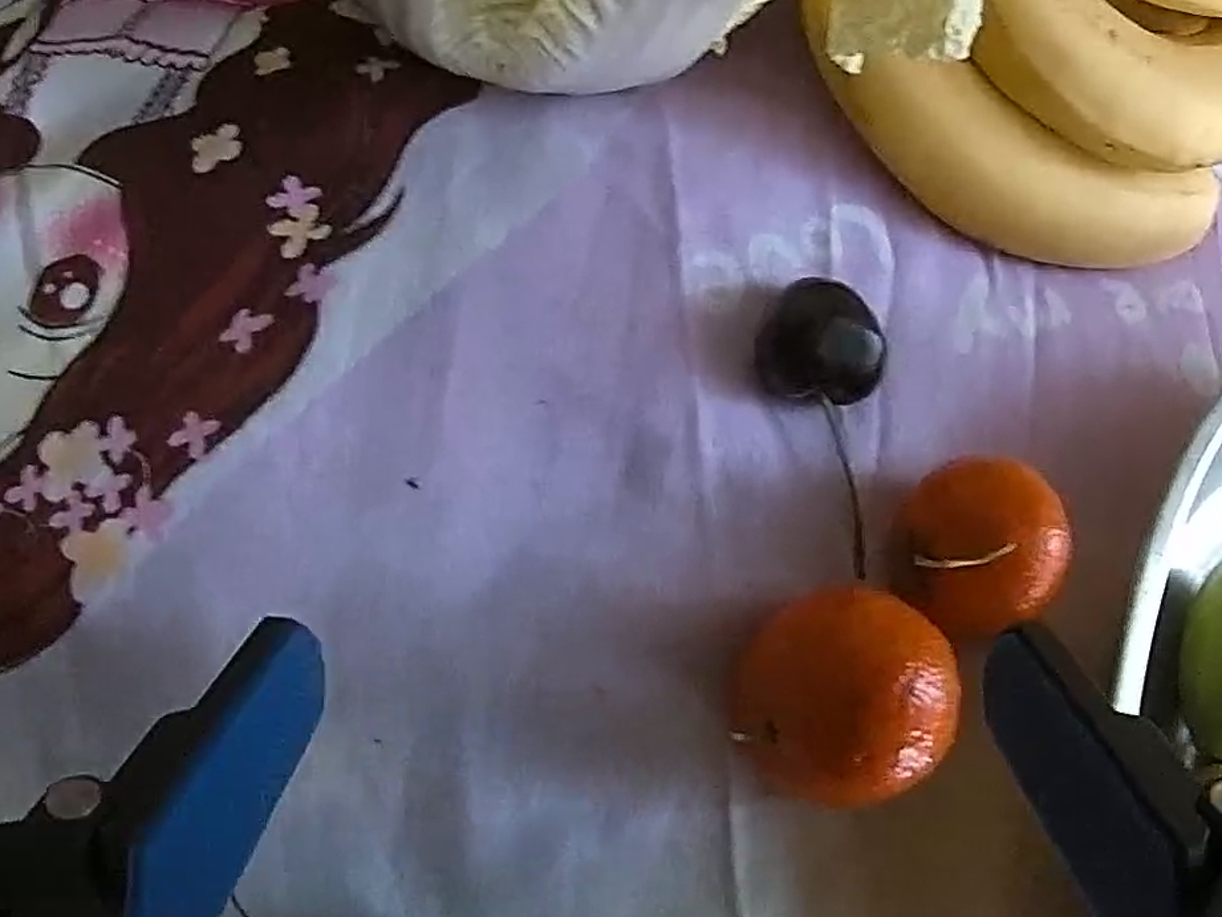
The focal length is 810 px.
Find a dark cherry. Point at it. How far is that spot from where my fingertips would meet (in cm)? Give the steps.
Where the fingertips would meet: pixel (646, 611), depth ≈ 13.1 cm
Dark cherry: pixel (817, 345), depth ≈ 16.0 cm
Forward = object depth − fingertip depth = 16.0 − 13.1 = 2.9 cm
Right of the fingertips ≈ 3.4 cm
Down from the fingertips ≈ -4.6 cm
Total distance = √(forward² + right² + down²) = √(2.9² + 3.4² + (-4.6)²) = 6.4 cm
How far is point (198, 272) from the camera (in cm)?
15.7
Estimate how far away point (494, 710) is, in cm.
13.9
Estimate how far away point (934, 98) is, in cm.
17.4
